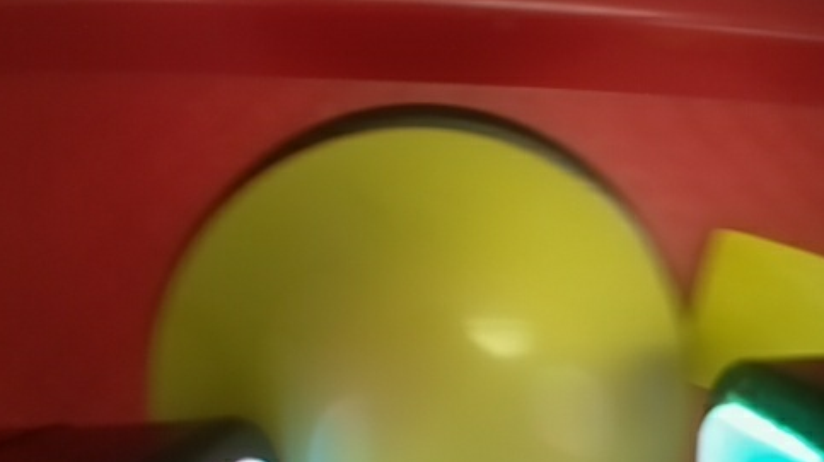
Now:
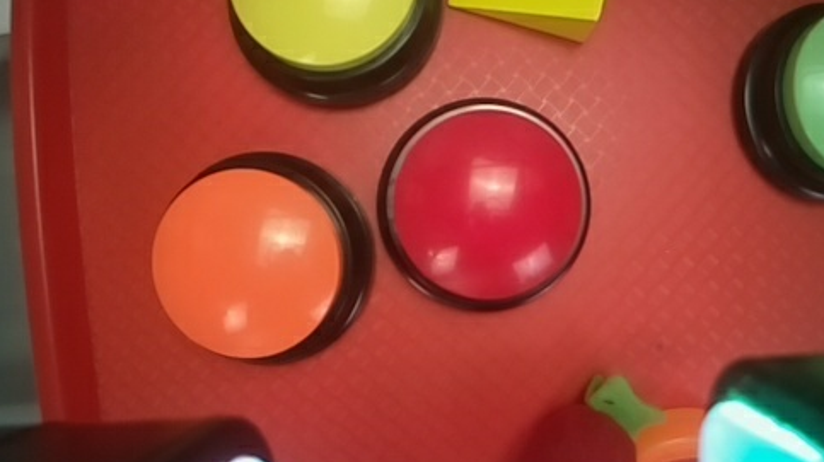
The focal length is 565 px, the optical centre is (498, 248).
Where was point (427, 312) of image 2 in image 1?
out of view
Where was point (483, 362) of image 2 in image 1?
out of view
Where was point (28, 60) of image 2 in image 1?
out of view
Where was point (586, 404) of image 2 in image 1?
out of view
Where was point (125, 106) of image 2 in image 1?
out of view
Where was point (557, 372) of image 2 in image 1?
out of view
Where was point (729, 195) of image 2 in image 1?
out of view
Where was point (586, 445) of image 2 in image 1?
out of view
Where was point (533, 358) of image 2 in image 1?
out of view
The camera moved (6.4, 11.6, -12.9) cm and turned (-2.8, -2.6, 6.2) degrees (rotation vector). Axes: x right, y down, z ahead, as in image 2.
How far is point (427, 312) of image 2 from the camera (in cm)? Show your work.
Match in image 1: out of view, so can't triangulate
Estimated depth ~ 24.2 cm
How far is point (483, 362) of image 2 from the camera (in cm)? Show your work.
Match in image 1: out of view, so can't triangulate
Estimated depth ~ 24.4 cm
